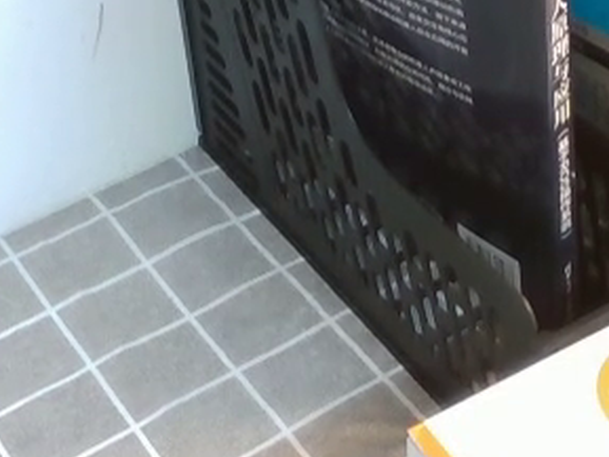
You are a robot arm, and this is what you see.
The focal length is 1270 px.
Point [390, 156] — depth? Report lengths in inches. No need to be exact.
21
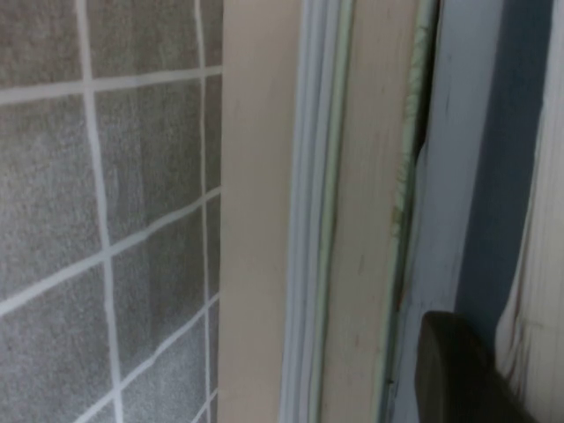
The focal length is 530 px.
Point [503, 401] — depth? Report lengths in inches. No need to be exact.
3
